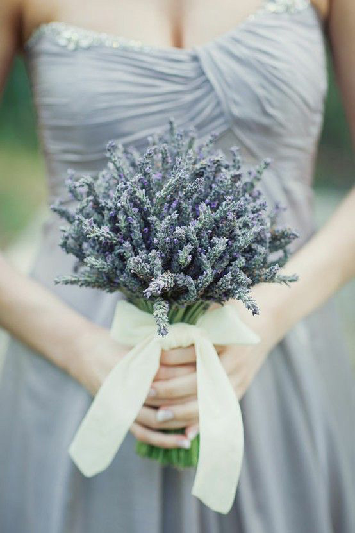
Input: which is deeper the ribbon tail at [217, 431] or the spot at pixel [222, 20]
a) the spot at pixel [222, 20]
b) the ribbon tail at [217, 431]
Output: a
Input: Depth reading at the spot at pixel [113, 94]?
a) 110.4 cm
b) 209.1 cm
Output: a
Input: Estimate the distance between the camera and the cream ribbon.
a) 94.2 cm
b) 177.9 cm
Output: a
Input: The lavender bouquet — depth?
a) 84.8 cm
b) 163.2 cm
c) 44.0 cm
Output: a
Input: From the camera, how far is the spot at pixel [137, 363]?
a) 94.3 cm
b) 166.3 cm
Output: a
Input: The spot at pixel [225, 408] — depth?
a) 253.5 cm
b) 153.0 cm
c) 92.3 cm
d) 55.7 cm
Output: c
